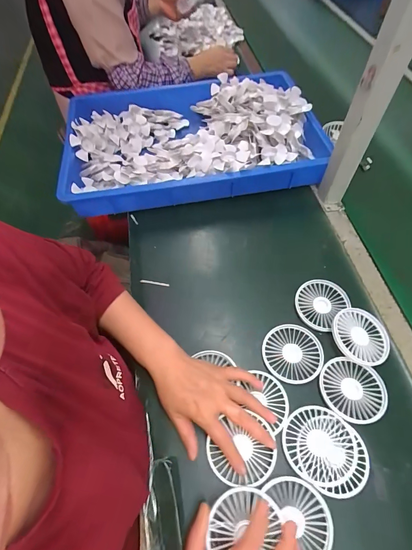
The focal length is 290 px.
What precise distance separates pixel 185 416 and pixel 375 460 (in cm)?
25.1

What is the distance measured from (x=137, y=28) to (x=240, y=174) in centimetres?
74.7

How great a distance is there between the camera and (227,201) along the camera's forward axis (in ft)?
2.05

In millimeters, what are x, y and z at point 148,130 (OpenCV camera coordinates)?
(-144, -361, 721)

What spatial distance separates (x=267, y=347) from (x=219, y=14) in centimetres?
161.2

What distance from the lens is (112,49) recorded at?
778mm

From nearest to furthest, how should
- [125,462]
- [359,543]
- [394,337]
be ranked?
[125,462], [359,543], [394,337]

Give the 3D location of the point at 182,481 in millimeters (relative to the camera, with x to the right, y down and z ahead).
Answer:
(-30, 267, 372)

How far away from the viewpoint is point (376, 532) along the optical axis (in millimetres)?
336

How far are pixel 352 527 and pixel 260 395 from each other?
17.3 centimetres

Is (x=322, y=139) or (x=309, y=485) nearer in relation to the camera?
(x=309, y=485)

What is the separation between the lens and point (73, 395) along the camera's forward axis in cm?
25.1

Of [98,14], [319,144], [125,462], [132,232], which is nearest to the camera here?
[125,462]

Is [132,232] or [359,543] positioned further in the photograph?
[132,232]

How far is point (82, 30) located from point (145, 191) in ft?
1.72

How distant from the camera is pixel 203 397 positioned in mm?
376

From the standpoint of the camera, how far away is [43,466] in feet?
0.69

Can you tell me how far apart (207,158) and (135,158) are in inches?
6.74

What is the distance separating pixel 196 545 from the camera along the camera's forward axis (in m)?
0.31

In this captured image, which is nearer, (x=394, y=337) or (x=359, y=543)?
(x=359, y=543)

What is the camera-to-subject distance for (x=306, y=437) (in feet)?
1.23

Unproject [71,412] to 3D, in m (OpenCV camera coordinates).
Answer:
(-0.114, 0.116, 0.245)

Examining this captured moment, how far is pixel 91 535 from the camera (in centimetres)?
24.4
